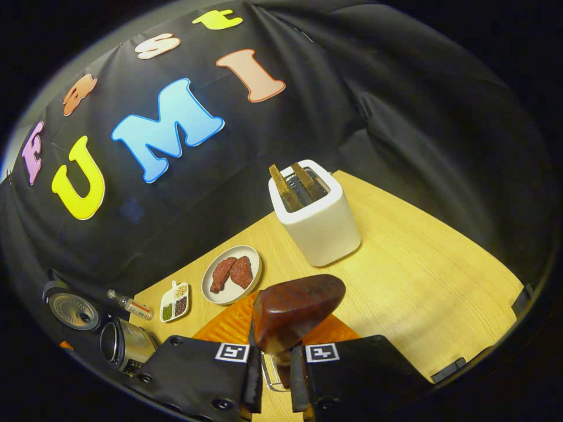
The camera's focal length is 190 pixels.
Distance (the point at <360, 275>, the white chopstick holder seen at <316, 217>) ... 6.2 inches
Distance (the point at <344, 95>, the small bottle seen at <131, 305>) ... 47.1 inches
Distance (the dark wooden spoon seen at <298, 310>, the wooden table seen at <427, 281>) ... 12.1 inches
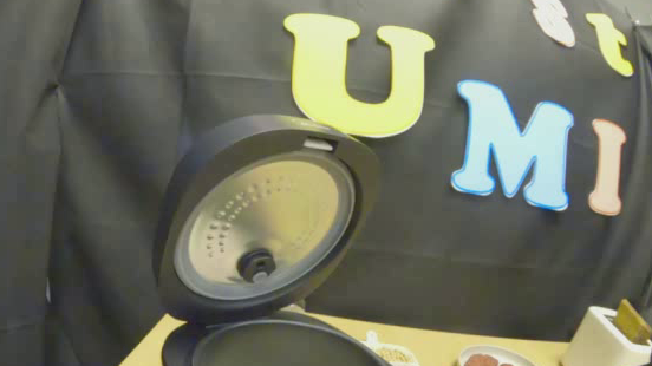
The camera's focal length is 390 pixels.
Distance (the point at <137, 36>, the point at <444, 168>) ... 32.4 inches
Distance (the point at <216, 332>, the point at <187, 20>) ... 32.8 inches
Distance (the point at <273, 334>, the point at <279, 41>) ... 29.3 inches
